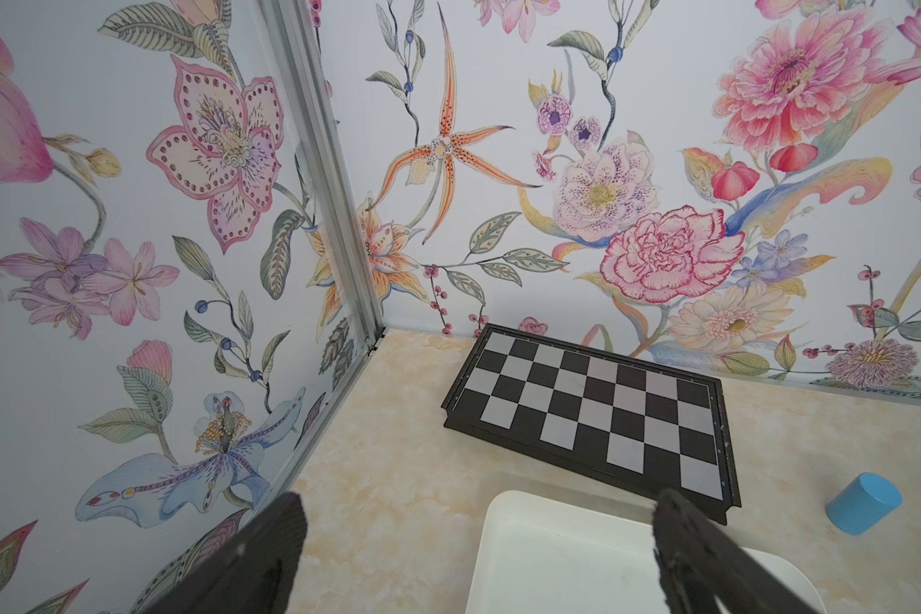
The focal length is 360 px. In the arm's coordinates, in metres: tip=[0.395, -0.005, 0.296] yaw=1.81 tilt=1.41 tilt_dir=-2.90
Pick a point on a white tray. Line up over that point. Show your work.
White tray: pixel (565, 578)
Going straight down, the gripper lands: below the picture
Error right in the picture ≈ 0.070 m
Error up in the picture ≈ 0.080 m
Picture right, in the arm's axes = (cos(yaw), sin(yaw)) = (cos(1.81), sin(1.81)) = (-0.237, 0.972)
Picture up, in the arm's axes = (-sin(yaw), cos(yaw)) = (-0.972, -0.237)
Move = error right * picture right + error up * picture up = 0.070 * (-0.237, 0.972) + 0.080 * (-0.972, -0.237) = (-0.094, 0.049) m
Target = tip + move = (0.395, -0.005) + (-0.094, 0.049) = (0.301, 0.044) m
Distance to move = sqrt((-0.094)^2 + 0.049^2) = 0.106 m
Lined up already (within 0.02 m)? 0.106 >= 0.02, so no
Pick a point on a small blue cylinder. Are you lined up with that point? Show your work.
Small blue cylinder: pixel (872, 496)
Going straight down, the gripper lands: below the picture
Error right in the picture ≈ 0.345 m
Error up in the picture ≈ 0.116 m
Picture right, in the arm's axes = (cos(yaw), sin(yaw)) = (cos(1.81), sin(1.81)) = (-0.237, 0.972)
Picture up, in the arm's axes = (-sin(yaw), cos(yaw)) = (-0.972, -0.237)
Move = error right * picture right + error up * picture up = 0.345 * (-0.237, 0.972) + 0.116 * (-0.972, -0.237) = (-0.195, 0.308) m
Target = tip + move = (0.395, -0.005) + (-0.195, 0.308) = (0.200, 0.303) m
Distance to move = sqrt((-0.195)^2 + 0.308^2) = 0.365 m
Lined up (within 0.02 m)? 0.365 >= 0.02, so no
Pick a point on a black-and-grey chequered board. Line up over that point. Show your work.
Black-and-grey chequered board: pixel (621, 418)
Going straight down, the gripper lands: below the picture
Error right in the picture ≈ 0.156 m
Error up in the picture ≈ 0.214 m
Picture right, in the arm's axes = (cos(yaw), sin(yaw)) = (cos(1.81), sin(1.81)) = (-0.237, 0.972)
Picture up, in the arm's axes = (-sin(yaw), cos(yaw)) = (-0.972, -0.237)
Move = error right * picture right + error up * picture up = 0.156 * (-0.237, 0.972) + 0.214 * (-0.972, -0.237) = (-0.245, 0.101) m
Target = tip + move = (0.395, -0.005) + (-0.245, 0.101) = (0.150, 0.096) m
Distance to move = sqrt((-0.245)^2 + 0.101^2) = 0.265 m
Lined up already (within 0.02 m)? 0.265 >= 0.02, so no
